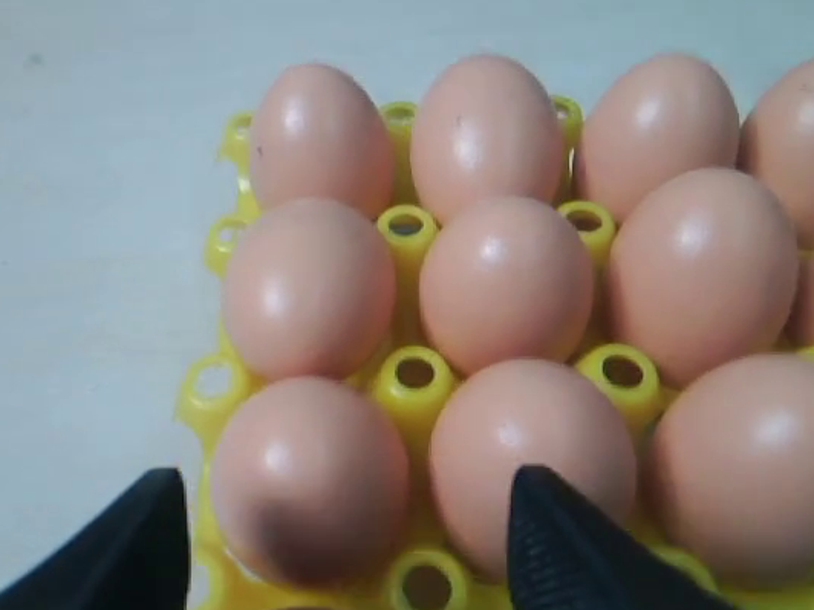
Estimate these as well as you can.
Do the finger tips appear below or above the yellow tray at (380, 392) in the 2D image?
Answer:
below
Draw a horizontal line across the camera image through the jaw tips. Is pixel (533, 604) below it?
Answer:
yes
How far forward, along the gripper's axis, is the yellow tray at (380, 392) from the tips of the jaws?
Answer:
60 millimetres
